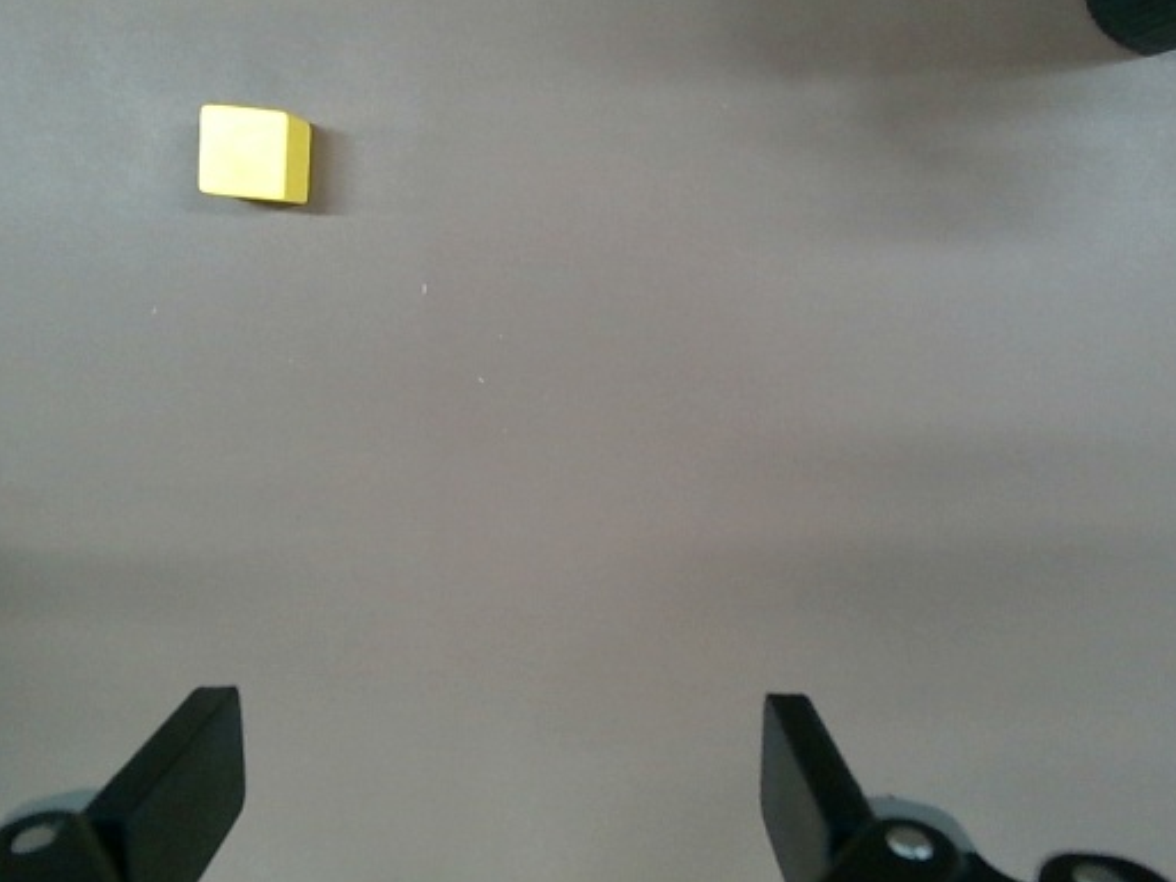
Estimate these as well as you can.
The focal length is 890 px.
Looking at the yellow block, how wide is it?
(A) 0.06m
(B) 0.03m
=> A
